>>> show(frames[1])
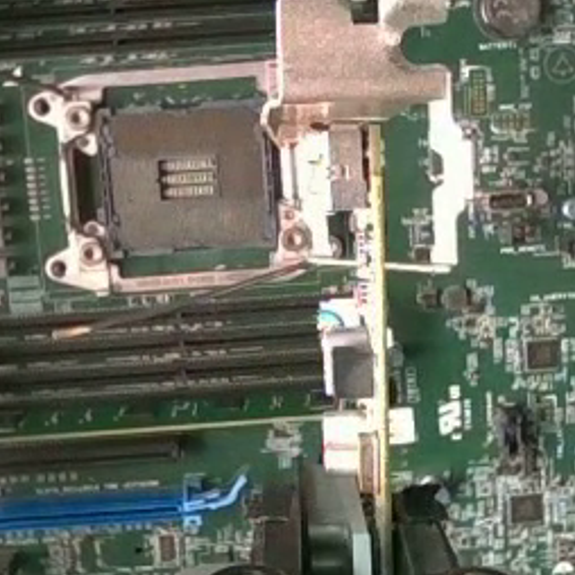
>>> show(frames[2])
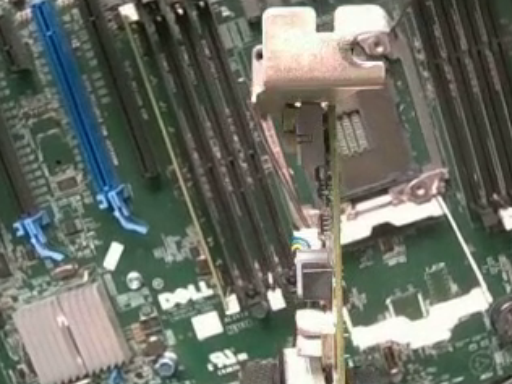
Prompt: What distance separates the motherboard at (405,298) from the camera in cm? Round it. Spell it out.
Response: thirty-two centimetres

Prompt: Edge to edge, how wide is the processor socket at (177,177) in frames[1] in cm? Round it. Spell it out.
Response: six centimetres

